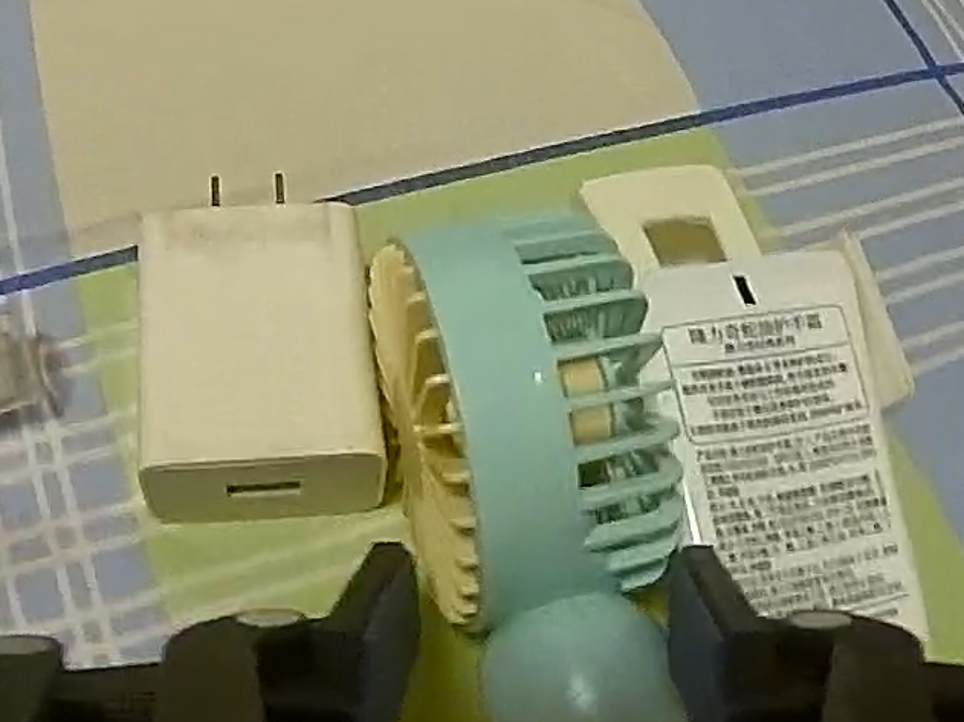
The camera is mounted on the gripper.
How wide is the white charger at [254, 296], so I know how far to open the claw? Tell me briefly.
3.9 cm or so.

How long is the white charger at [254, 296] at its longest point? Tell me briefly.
About 5.6 cm, I think.

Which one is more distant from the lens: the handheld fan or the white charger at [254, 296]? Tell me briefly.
Looks like the white charger.

